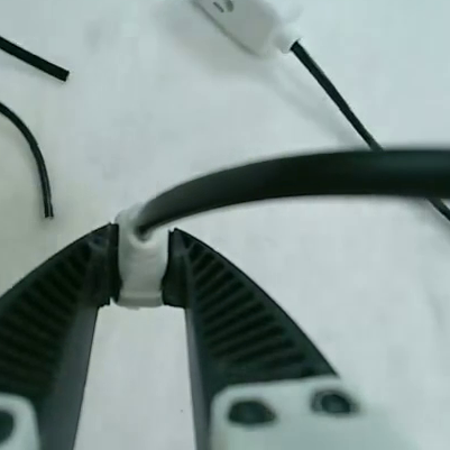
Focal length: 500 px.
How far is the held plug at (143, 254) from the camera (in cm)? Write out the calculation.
Actual size ~ 1.2 cm
Endpoints: (118, 255), (168, 254)
Size in pixels = sqrt((168 - 118)**2 + (255 - 254)**2) = 50 px
Depth = focal length * actual size / size in pixels = 500 * 1.2 / 50 = 12.0 cm
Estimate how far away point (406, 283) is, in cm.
19.2
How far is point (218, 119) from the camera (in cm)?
21.4
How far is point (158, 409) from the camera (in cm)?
17.4
